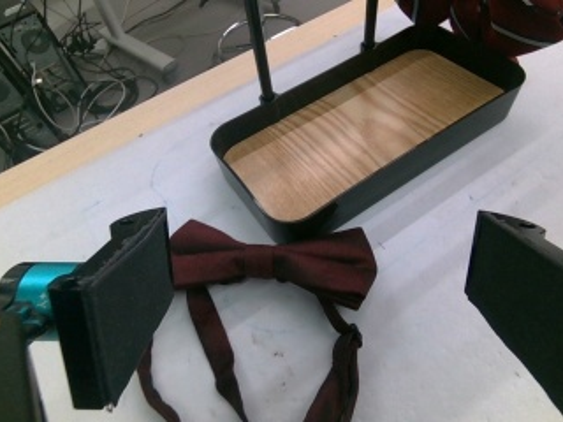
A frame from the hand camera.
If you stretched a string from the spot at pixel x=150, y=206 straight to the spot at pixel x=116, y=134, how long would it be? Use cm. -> 12.2 centimeters
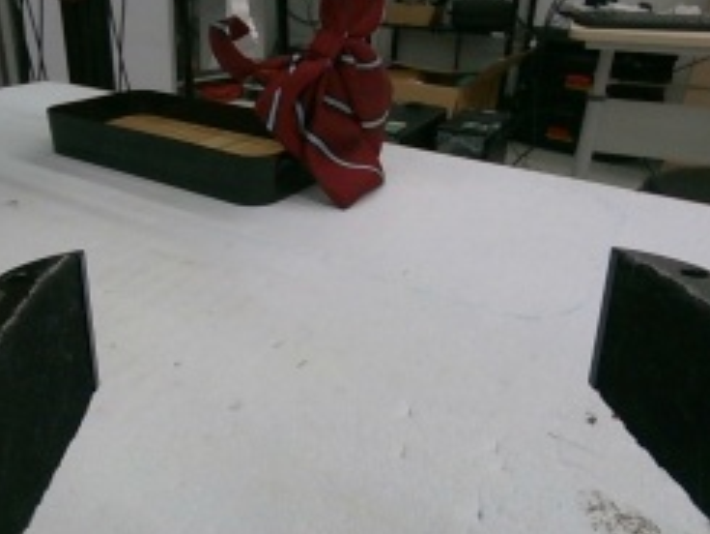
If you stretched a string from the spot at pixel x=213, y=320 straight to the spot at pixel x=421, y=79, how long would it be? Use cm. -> 264.2 centimeters
